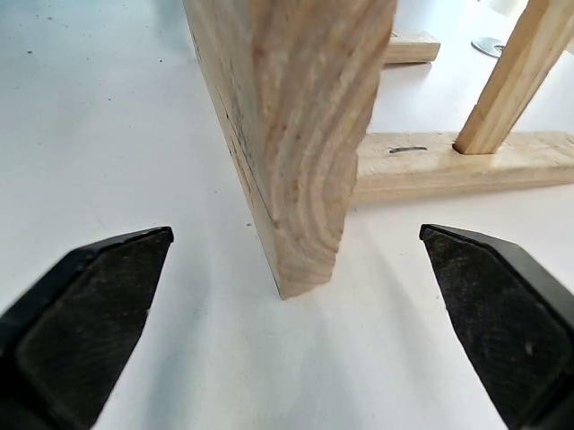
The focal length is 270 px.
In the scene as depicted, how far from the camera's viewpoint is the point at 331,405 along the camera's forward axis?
0.10 metres

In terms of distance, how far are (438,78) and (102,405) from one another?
13.06 inches

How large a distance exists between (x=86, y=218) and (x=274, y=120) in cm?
13.5

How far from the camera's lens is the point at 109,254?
67 millimetres

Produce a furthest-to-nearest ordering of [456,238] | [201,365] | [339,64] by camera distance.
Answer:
1. [201,365]
2. [456,238]
3. [339,64]

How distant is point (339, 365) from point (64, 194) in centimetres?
16.6

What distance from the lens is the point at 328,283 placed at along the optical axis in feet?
0.43

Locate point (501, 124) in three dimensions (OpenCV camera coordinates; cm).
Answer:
(12.4, -6.0, 16.0)

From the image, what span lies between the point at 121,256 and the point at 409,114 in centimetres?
23.1

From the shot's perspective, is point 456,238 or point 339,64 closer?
point 339,64

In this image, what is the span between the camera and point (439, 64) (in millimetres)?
285

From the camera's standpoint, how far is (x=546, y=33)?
12.4cm

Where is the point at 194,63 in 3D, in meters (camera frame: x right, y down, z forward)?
(-0.087, -0.145, 0.243)

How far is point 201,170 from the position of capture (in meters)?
0.17

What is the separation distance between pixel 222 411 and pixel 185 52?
0.28 m

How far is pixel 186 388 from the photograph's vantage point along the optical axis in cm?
10.2

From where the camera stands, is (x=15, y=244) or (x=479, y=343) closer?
(x=479, y=343)

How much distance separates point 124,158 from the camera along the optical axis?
169mm

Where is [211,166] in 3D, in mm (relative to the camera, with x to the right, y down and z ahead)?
(-51, -37, 171)

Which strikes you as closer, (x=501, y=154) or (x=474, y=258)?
(x=474, y=258)

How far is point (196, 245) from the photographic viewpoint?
5.39 inches

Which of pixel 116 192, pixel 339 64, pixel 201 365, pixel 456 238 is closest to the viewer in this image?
pixel 339 64

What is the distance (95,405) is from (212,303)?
6.0cm
